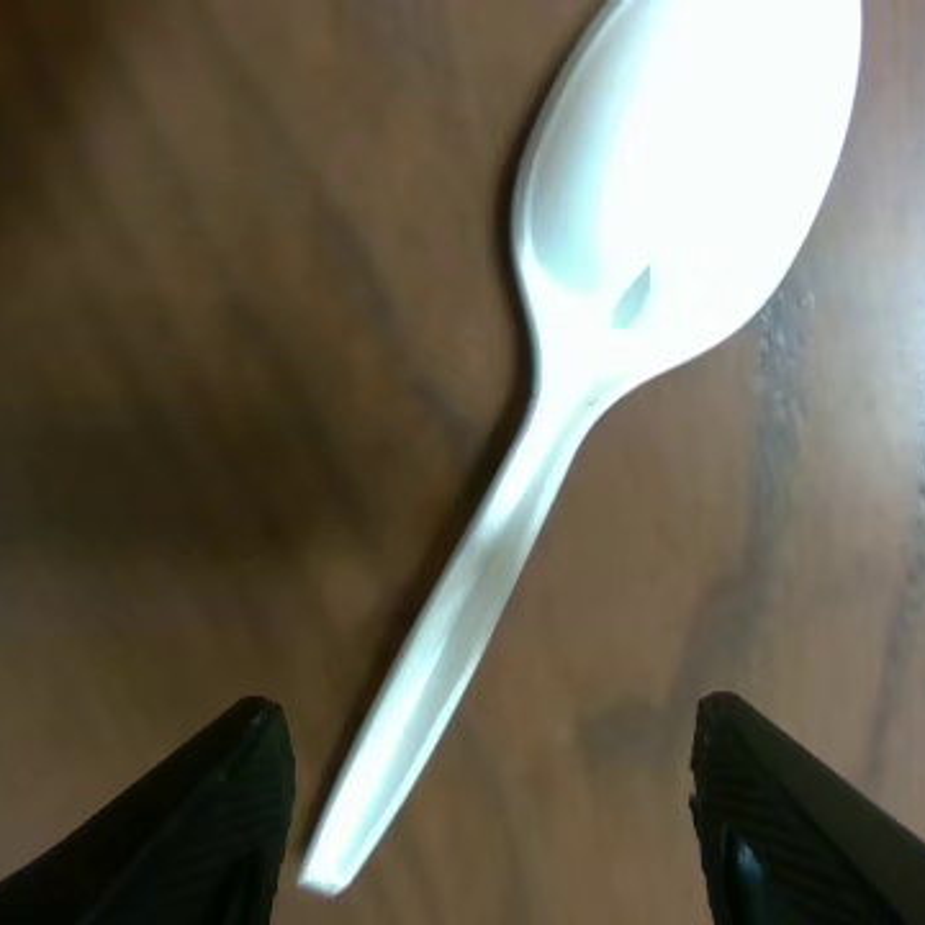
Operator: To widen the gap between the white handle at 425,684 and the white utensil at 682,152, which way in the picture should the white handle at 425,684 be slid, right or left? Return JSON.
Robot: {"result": "left"}
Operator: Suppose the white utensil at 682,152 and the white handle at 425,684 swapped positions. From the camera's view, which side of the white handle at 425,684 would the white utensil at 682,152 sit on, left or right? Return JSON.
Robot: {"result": "left"}
